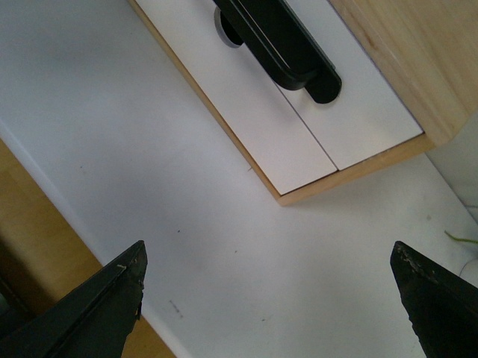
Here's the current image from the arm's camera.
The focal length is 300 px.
Prompt: In this picture, the drawer at x=367, y=112 is left of the gripper or right?
1. left
2. right
Response: 2. right

Prompt: Camera distance of the drawer at x=367, y=112?
1. 0.211 m
2. 0.985 m
3. 2.129 m
4. 0.456 m
Response: 1. 0.211 m

Prompt: Relative to the claw's center line in the wrist camera, how far up or down is the drawer at x=367, y=112? Report lengths in meters.
Response: up by 0.008 m

